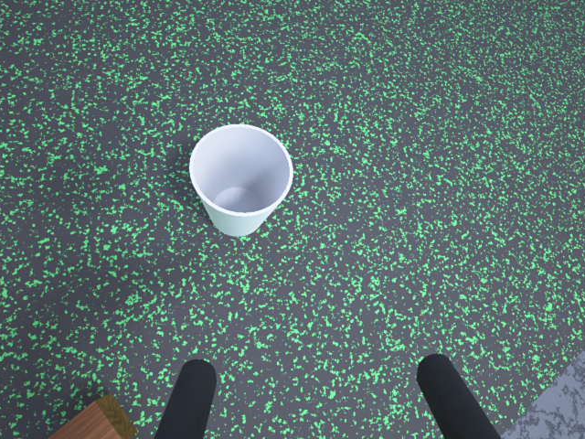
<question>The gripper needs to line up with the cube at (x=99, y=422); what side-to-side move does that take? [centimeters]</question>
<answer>16.4 centimeters to the left.</answer>
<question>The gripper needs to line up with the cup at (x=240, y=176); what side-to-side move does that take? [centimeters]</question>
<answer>6.2 centimeters to the left.</answer>
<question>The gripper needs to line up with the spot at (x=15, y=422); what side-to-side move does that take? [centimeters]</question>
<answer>25.1 centimeters to the left.</answer>
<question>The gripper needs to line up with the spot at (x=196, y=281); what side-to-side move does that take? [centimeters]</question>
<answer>10.9 centimeters to the left.</answer>
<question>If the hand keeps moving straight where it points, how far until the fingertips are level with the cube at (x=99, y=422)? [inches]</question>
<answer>4.8 inches.</answer>
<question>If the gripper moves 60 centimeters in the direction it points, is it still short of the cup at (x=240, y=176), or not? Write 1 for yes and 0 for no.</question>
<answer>0</answer>
